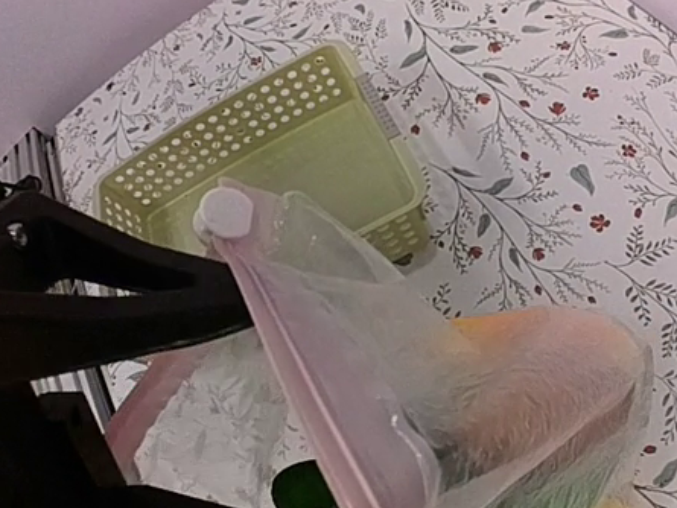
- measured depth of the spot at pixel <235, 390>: 438 mm
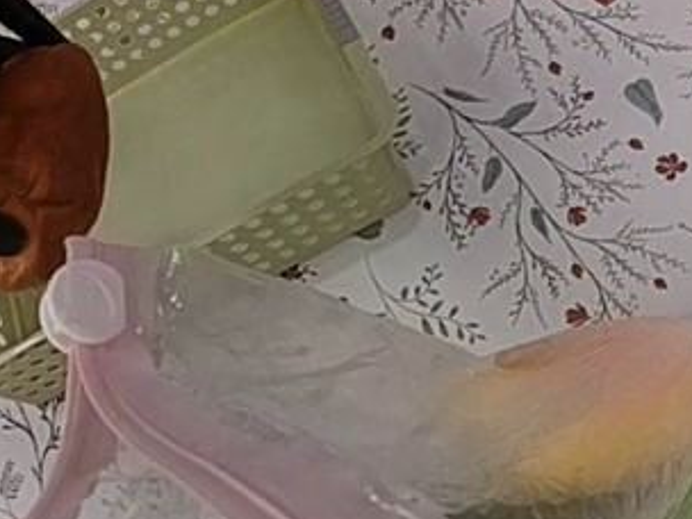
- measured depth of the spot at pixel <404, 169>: 401 mm
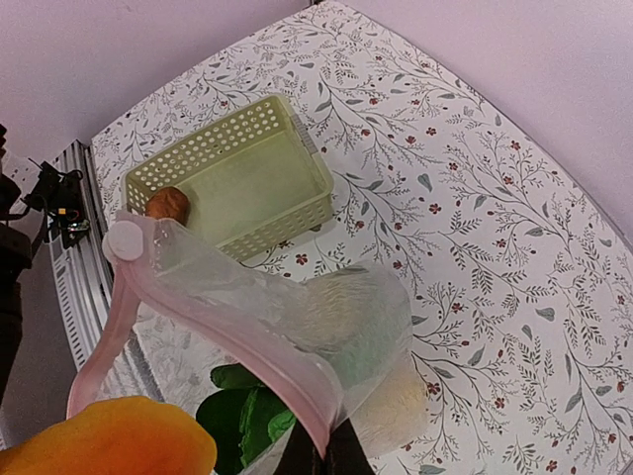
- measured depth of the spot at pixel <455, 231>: 440 mm
